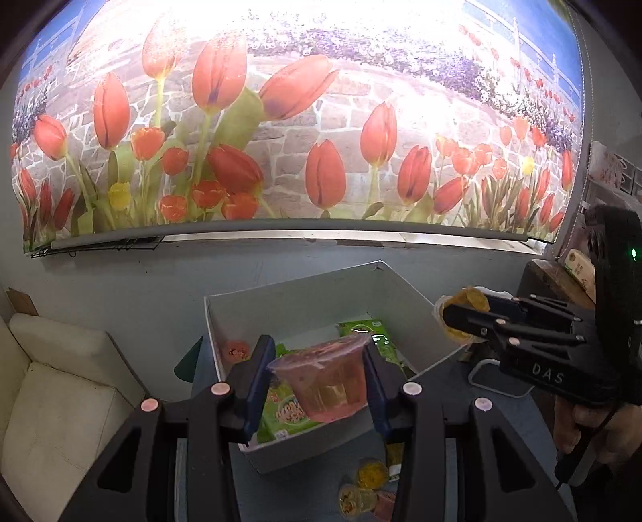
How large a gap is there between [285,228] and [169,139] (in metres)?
0.23

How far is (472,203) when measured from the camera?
1.272 feet

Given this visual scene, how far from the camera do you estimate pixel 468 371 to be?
0.36 meters

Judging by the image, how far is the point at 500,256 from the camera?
0.52m

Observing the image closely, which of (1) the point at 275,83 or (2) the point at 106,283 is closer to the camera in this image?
(1) the point at 275,83

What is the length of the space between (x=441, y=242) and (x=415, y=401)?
489mm

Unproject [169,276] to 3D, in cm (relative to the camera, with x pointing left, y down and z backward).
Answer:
(29.9, -0.3, -43.6)

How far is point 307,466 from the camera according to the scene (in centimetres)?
23.4

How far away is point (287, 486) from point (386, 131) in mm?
488

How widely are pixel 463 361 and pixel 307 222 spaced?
0.37 meters

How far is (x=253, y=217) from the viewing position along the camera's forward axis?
348 mm

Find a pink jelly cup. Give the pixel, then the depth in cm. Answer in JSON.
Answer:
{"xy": [326, 380], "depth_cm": 10.1}

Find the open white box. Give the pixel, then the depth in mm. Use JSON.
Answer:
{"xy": [281, 450], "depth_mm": 177}

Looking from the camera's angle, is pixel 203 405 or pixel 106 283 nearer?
pixel 203 405

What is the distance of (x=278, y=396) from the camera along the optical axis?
0.28 meters

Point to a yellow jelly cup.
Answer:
(470,301)

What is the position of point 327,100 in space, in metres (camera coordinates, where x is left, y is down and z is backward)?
(-0.014, -0.241, -0.275)

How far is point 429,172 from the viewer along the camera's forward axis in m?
0.35

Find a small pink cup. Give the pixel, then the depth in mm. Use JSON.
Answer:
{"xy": [236, 349], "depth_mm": 340}

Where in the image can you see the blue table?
(289, 498)

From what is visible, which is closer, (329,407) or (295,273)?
(329,407)

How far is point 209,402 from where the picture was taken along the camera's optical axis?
0.07m
